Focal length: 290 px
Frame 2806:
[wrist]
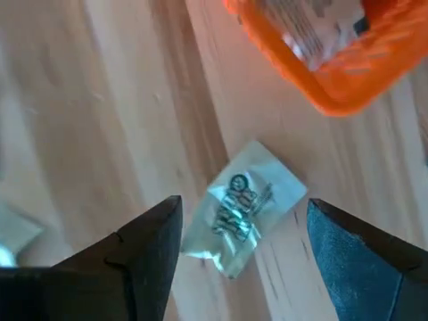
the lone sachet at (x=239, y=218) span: 6.0 cm
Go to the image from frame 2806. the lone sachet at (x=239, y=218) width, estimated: 3.5 cm
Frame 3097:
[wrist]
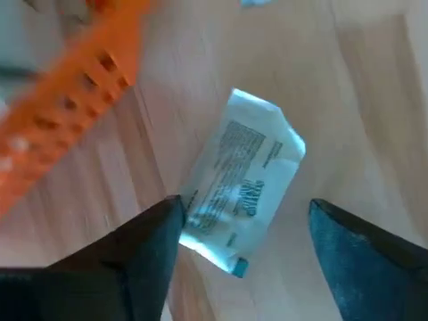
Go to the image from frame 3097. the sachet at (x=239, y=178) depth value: 9.8 cm
